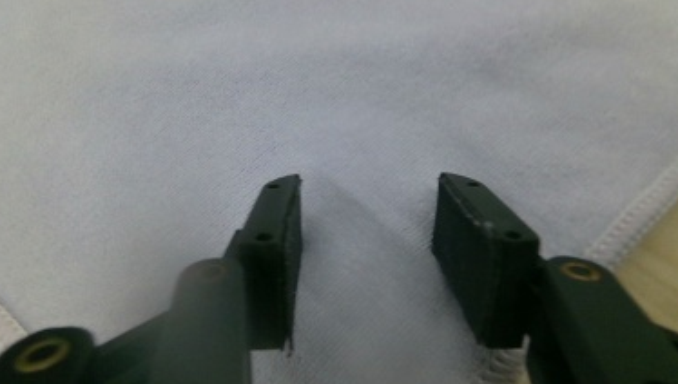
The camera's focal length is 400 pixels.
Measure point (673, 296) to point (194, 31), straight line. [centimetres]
about 20 cm
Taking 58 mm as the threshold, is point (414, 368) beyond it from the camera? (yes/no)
yes
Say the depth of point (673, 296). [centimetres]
about 12 cm
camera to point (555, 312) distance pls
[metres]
about 0.06 m
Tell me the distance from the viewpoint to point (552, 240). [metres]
about 0.10 m
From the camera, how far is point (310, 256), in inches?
about 4 in
